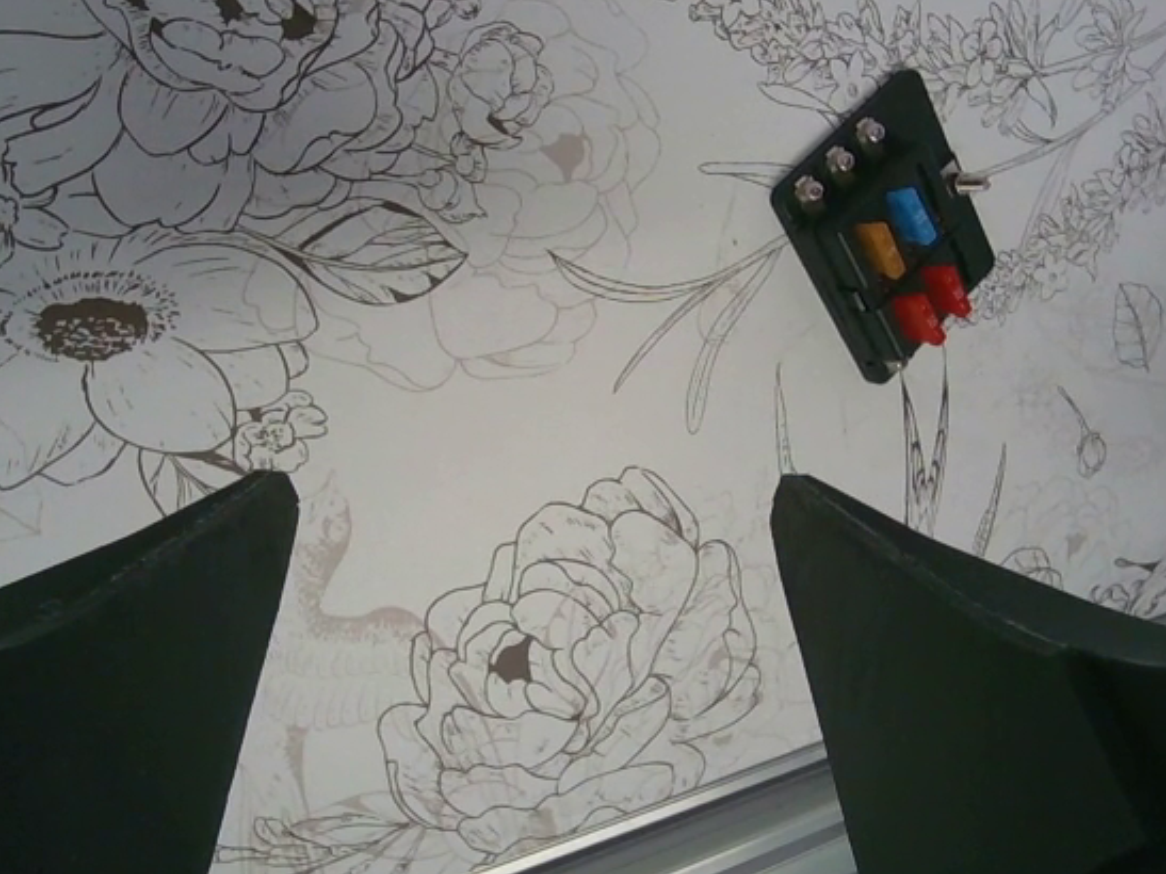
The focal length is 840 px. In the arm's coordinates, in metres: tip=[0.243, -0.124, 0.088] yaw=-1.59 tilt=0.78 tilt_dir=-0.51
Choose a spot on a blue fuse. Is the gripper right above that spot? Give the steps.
Blue fuse: at (909, 214)
Spot straight below the gripper: (381, 397)
Gap right in the picture ≈ 0.159 m
Gap up in the picture ≈ 0.048 m
Picture right, in the arm's axes = (cos(yaw), sin(yaw)) = (cos(-1.59), sin(-1.59)) = (-0.019, -1.000)
Picture up, in the arm's axes = (-sin(yaw), cos(yaw)) = (1.000, -0.019)
Move = gap right · picture right + gap up · picture up = 0.159 · (-0.019, -1.000) + 0.048 · (1.000, -0.019) = (0.045, -0.160) m
Goal = tip + move = (0.243, -0.124) + (0.045, -0.160) = (0.288, -0.284) m
Distance to move = √(0.045² + (-0.160)²) = 0.166 m
Lined up (within 0.02 m)? 0.166 ≥ 0.02, so no
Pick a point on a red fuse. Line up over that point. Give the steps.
Red fuse: at (943, 280)
Spot straight below the gripper: (381, 397)
Gap right in the picture ≈ 0.177 m
Gap up in the picture ≈ 0.027 m
Picture right, in the arm's axes = (cos(yaw), sin(yaw)) = (cos(-1.59), sin(-1.59)) = (-0.019, -1.000)
Picture up, in the arm's axes = (-sin(yaw), cos(yaw)) = (1.000, -0.019)
Move = gap right · picture right + gap up · picture up = 0.177 · (-0.019, -1.000) + 0.027 · (1.000, -0.019) = (0.024, -0.178) m
Goal = tip + move = (0.243, -0.124) + (0.024, -0.178) = (0.267, -0.302) m
Distance to move = √(0.024² + (-0.178)²) = 0.180 m
Already lined up (within 0.02 m)? 0.180 ≥ 0.02, so no
